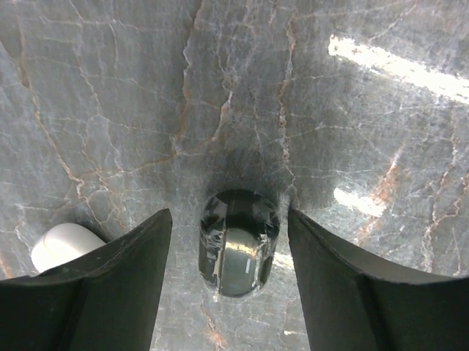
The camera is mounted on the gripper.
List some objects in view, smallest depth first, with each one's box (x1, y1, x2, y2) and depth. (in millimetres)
shiny black object: [199, 190, 279, 297], 131 mm
white computer mouse: [32, 223, 105, 273], 164 mm

